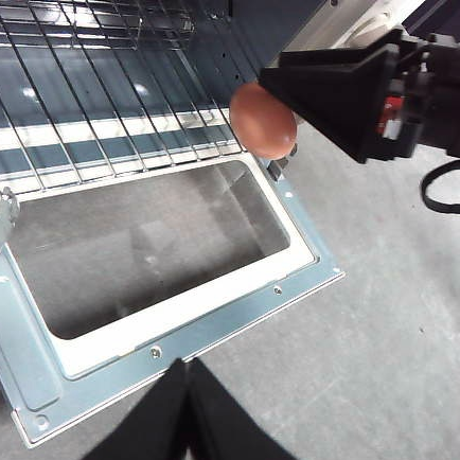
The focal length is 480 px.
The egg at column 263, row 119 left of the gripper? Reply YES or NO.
NO
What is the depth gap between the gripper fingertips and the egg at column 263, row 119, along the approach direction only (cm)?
22.4 cm
